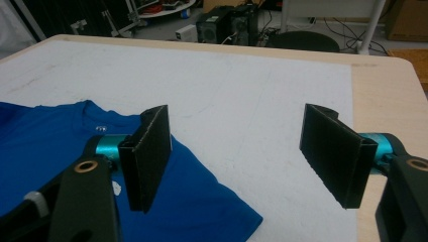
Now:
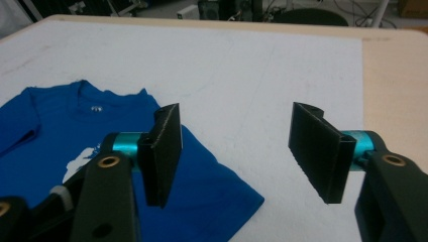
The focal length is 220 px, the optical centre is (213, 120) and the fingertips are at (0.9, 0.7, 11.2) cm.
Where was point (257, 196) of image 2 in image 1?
[256, 216]
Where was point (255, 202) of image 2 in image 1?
[254, 221]
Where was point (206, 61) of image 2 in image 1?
[206, 83]
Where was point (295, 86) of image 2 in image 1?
[290, 109]
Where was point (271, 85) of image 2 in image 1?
[267, 108]
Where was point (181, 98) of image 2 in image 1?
[182, 119]
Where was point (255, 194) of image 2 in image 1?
[254, 213]
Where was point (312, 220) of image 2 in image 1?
[308, 239]
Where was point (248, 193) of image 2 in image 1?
[247, 212]
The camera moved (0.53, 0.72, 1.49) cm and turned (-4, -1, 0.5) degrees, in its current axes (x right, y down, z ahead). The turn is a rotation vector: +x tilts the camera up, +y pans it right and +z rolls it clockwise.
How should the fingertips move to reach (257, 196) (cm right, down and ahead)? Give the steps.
In image 1: (256, 216)
Lens distortion: small
Corrected for the turn = (256, 216) rotated by (4, 1, -0.5) degrees = (260, 198)
Disparity in x = 260 - 257 = 3 px, too small to triangulate
Depth by eye ≈ 18.3 cm
Right of the camera = (x - centre x) * depth / focal length = (257 - 213) * 18.3 / 220 = 3.7 cm
Down from the camera = (y - centre y) * depth / focal length = (196 - 120) * 18.3 / 220 = 6.3 cm
From the fingertips = (right, down, depth) - fingertips = (3.7, 6.3, 18.3) - (0.9, 0.7, 11.2) = (2.8, 5.6, 7.1) cm
Between the fingers? no
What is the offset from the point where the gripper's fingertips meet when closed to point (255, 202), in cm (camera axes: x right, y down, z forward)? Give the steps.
In image 1: (254, 221)
Lens distortion: small
Corrected for the turn = (254, 221) rotated by (4, 1, -0.5) degrees = (258, 203)
Disparity in x = 258 - 255 = 3 px, too small to triangulate
Depth by eye ≈ 18.1 cm
Right of the camera = (x - centre x) * depth / focal length = (255 - 213) * 18.1 / 220 = 3.5 cm
Down from the camera = (y - centre y) * depth / focal length = (202 - 120) * 18.1 / 220 = 6.7 cm
From the fingertips = (right, down, depth) - fingertips = (3.5, 6.7, 18.1) - (0.9, 0.7, 11.2) = (2.6, 6.0, 6.9) cm
Between the fingers? no
